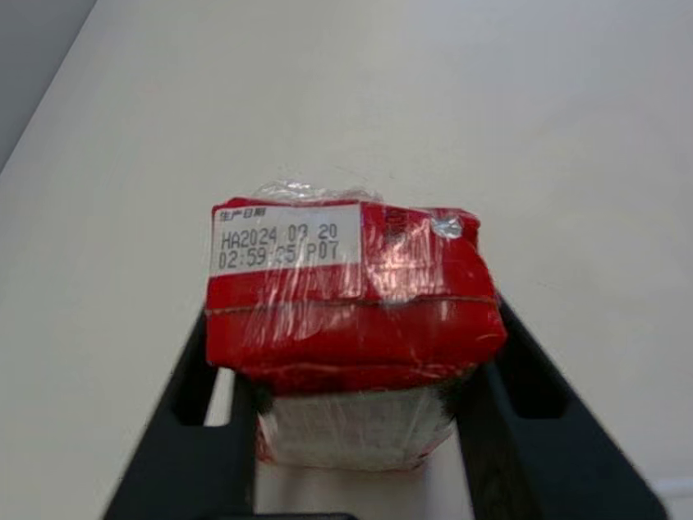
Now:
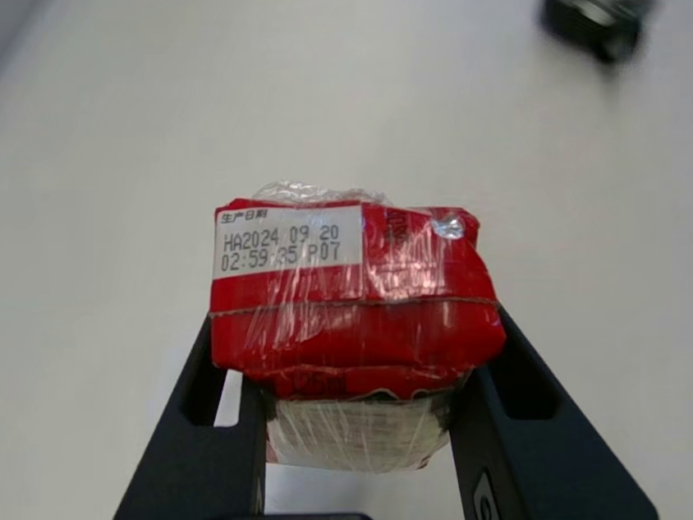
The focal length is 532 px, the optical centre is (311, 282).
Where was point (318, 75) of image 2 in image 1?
[527, 59]
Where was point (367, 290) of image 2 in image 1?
moved
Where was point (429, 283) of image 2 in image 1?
moved
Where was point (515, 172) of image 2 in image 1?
out of view
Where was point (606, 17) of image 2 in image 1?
out of view
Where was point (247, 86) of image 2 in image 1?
[422, 86]
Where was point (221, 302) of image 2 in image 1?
on the gripper
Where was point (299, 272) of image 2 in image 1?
moved
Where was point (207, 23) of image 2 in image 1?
[334, 5]
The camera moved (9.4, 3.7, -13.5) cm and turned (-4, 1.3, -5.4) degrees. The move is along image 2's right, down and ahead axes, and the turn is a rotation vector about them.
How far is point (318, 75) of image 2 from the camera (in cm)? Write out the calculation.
In image 1: (527, 59)
Lens distortion: small
With the camera's turn undone = (527, 59) rotated by (4, -1.3, 5.4) degrees = (542, 38)
Disparity in x = 542 - 318 = 224 px
Pixels from centre = 542 - 311 = 231 px
Depth = (focal length * move right - pixels from centre * move ahead) / disparity = (532 * 9.4 - 231 * (-13.5)) / 224 = (5000.8 - (-3118.5)) / 224 = 8119.3 / 224 = 36.2 cm
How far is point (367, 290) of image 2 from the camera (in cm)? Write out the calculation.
In image 1: it moved, so can't triangulate
Estimated depth ≈ 7.3 cm
